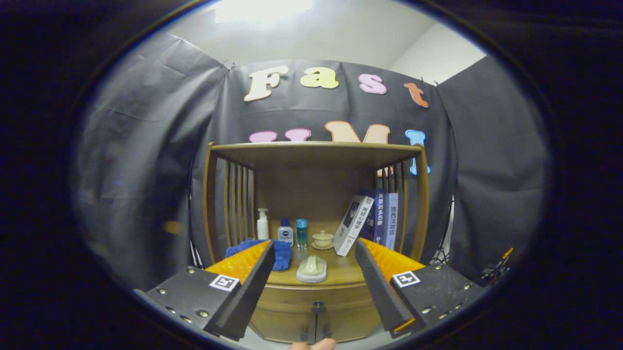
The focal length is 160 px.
How far are the wooden cabinet at <423, 205> and the countertop at <343, 271> from each other? In cm, please. No need to be exact. -> 30 centimeters
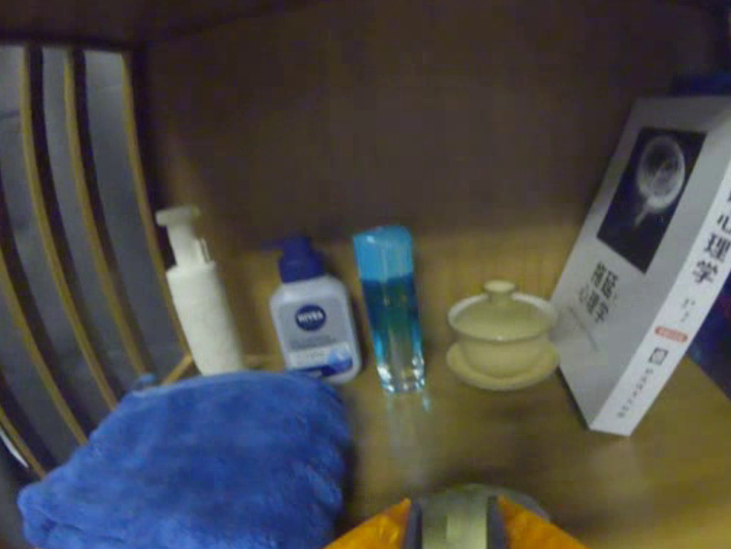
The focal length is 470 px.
How far are the wooden countertop at <721, 496> and the spot at pixel <145, 246> from each other? In cm, please. No need to be exact. -> 49 centimeters
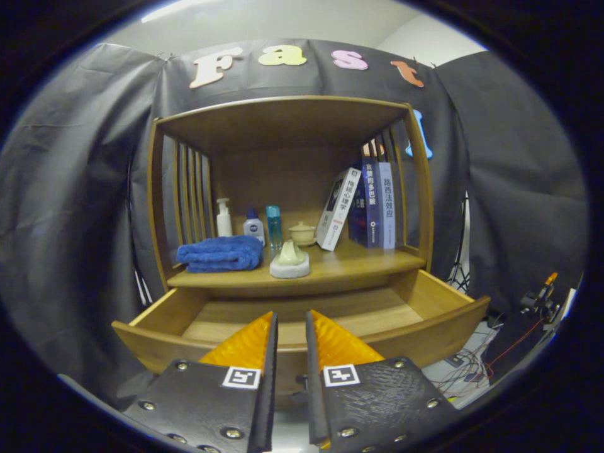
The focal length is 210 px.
How far are the blue towel at <219, 254> and the pale ornament at <290, 260> from each other? In cm, please. No need to be exact. -> 15 centimeters
